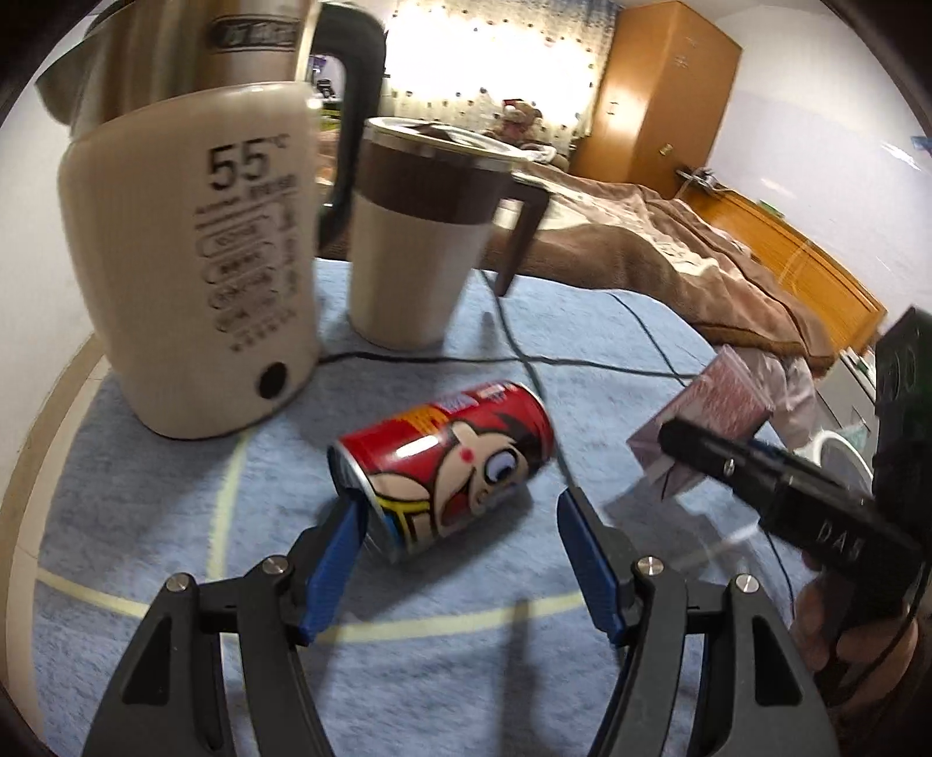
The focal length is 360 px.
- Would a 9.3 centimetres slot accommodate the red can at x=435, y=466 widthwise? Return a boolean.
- True
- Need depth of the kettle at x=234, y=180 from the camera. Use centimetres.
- Roughly 8.9 centimetres.
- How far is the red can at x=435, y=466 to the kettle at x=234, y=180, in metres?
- Looks like 0.124 metres.
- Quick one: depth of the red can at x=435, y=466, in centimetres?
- The depth is 11.7 centimetres.
